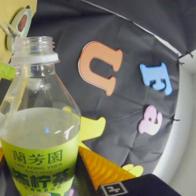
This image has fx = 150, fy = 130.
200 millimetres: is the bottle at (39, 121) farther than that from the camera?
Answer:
No
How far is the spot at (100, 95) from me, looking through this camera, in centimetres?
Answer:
The camera is 86.6 centimetres from the spot at (100, 95).
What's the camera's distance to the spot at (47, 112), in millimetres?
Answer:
The spot at (47, 112) sits about 95 millimetres away.
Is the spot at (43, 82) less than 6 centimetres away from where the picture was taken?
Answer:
No
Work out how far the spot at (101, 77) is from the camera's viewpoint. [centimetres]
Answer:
87.0 centimetres or so.
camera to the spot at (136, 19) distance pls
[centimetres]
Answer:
About 96.7 centimetres from the camera.
